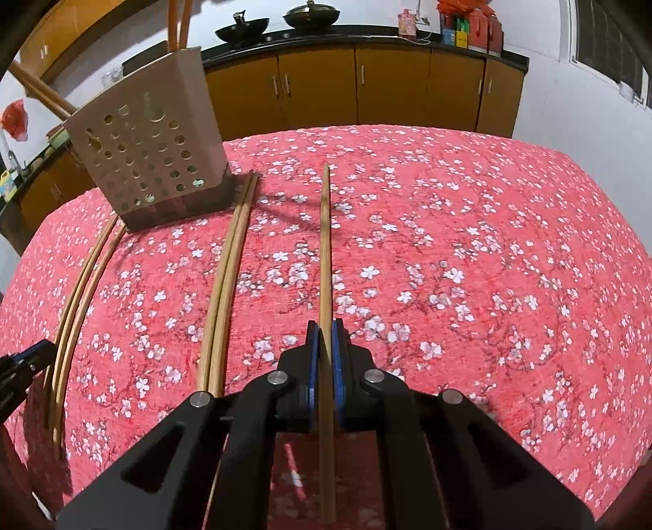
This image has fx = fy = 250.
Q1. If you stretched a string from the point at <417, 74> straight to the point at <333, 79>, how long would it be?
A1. 45.9cm

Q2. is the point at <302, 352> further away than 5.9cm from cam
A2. yes

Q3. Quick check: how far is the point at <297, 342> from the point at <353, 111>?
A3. 135.6cm

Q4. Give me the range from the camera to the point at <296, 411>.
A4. 6.3cm

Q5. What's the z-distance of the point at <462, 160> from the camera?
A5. 24.5cm

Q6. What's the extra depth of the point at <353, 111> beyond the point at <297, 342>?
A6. 103.5cm

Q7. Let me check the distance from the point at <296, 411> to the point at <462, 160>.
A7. 29.8cm

